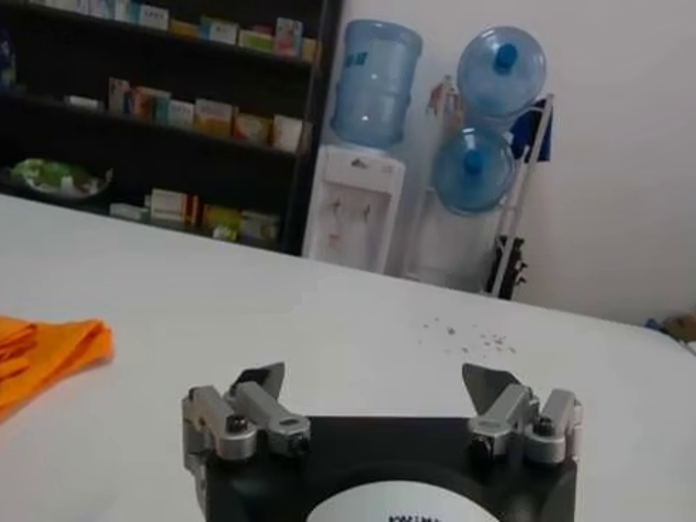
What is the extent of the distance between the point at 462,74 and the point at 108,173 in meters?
1.495

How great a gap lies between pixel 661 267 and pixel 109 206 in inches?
92.16

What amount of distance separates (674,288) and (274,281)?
208.0cm

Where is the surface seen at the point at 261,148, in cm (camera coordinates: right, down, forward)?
(-31.4, -41.0, 169.3)

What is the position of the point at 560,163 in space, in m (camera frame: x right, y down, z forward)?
(0.867, -0.396, 1.879)

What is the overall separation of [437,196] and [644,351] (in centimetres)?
114.4

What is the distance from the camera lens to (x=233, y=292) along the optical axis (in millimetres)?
525

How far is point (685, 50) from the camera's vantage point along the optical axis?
172.1 centimetres

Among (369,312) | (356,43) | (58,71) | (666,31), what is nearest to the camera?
(369,312)

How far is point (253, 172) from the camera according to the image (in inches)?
76.49

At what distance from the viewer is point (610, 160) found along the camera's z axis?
1861mm

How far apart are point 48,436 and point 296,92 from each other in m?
1.745

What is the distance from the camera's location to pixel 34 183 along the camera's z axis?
1782 millimetres

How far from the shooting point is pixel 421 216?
6.265 feet

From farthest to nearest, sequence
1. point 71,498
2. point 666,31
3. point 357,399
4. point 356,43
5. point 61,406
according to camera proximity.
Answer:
1. point 666,31
2. point 356,43
3. point 357,399
4. point 61,406
5. point 71,498

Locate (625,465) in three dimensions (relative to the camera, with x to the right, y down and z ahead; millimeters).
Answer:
(215, 158, 353)

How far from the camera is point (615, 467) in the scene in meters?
0.349

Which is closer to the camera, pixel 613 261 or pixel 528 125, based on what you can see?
pixel 528 125

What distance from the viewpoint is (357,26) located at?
60.00 inches

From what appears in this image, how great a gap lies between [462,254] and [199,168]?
3.862 feet

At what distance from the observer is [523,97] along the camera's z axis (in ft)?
4.649

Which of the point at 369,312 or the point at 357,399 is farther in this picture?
the point at 369,312

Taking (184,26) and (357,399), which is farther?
(184,26)
